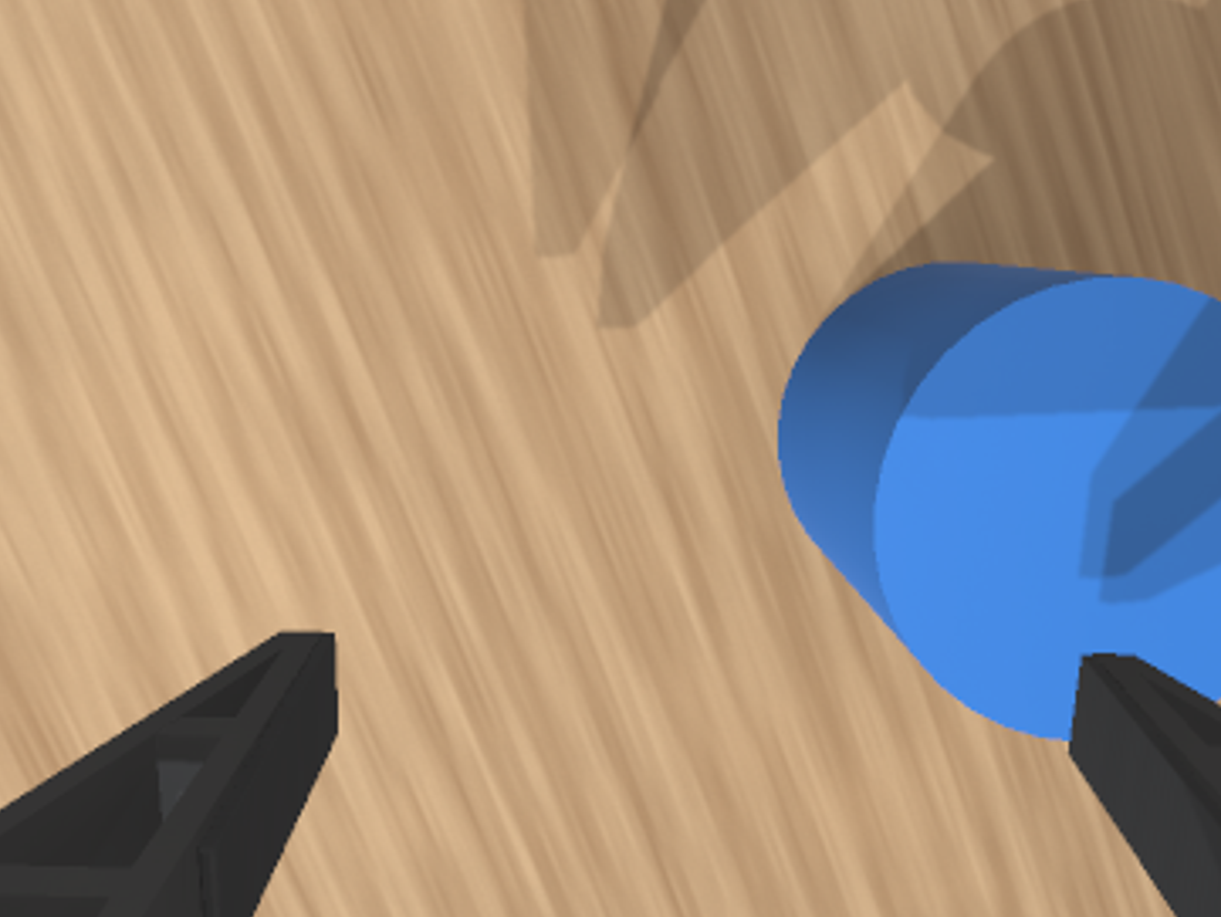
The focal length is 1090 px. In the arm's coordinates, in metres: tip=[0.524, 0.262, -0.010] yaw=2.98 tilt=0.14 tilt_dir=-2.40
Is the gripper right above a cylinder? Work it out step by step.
Cylinder: at (1056, 478)
Going straight down, the gripper lands at: (643, 523)
Offset right in the picture ≈ 0.047 m
Offset up in the picture ≈ 0.022 m
Picture right, in the arm's axes = (cos(yaw), sin(yaw)) = (cos(2.98), sin(2.98)) = (-0.987, 0.161)
Picture up, in the arm's axes = (-sin(yaw), cos(yaw)) = (-0.161, -0.987)
Move = offset right × picture right + offset up × picture up = 0.047 × (-0.987, 0.161) + 0.022 × (-0.161, -0.987) = (-0.050, -0.014) m
Goal = tip + move = (0.524, 0.262) + (-0.050, -0.014) = (0.474, 0.248) m
Length of the move = √((-0.050)² + (-0.014)²) = 0.052 m
Lined up (within 0.02 m)? 0.052 ≥ 0.02, so no
